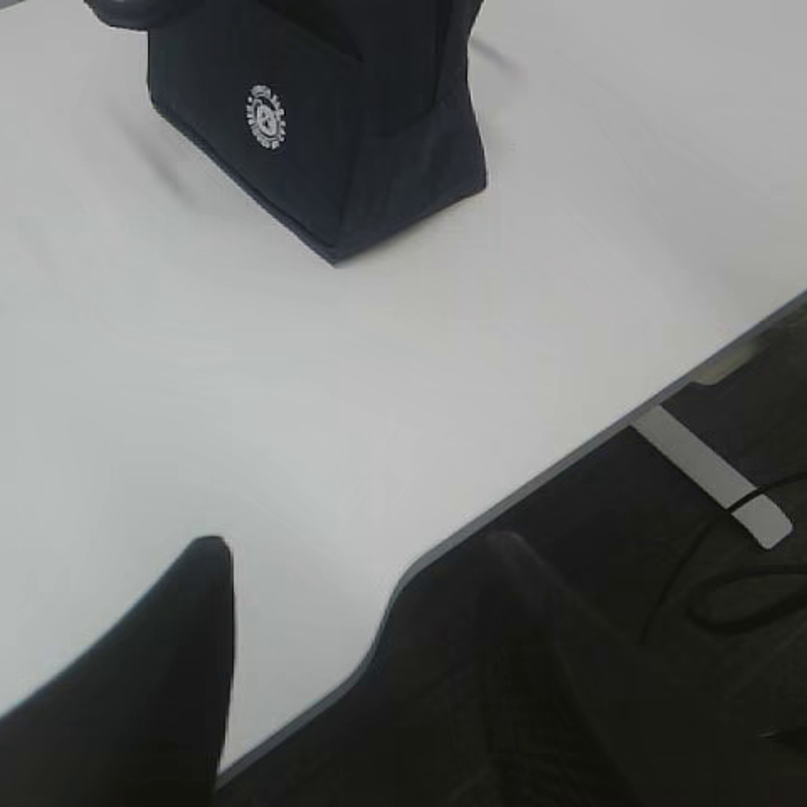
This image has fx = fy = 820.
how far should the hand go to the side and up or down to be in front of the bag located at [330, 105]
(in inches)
Left by 0.4 inches, up by 2.1 inches

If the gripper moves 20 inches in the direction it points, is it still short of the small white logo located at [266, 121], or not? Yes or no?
No

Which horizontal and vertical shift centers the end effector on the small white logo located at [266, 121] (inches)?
Left by 1.8 inches, up by 1.7 inches

